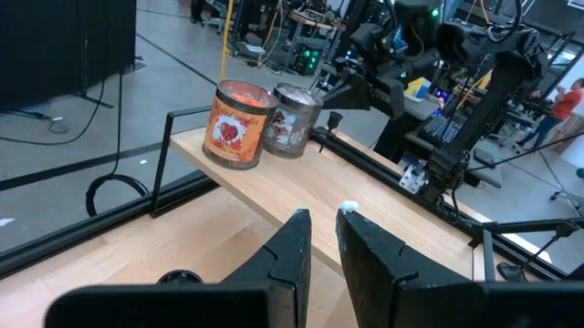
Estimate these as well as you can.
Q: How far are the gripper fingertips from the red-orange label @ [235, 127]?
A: 0.252 meters
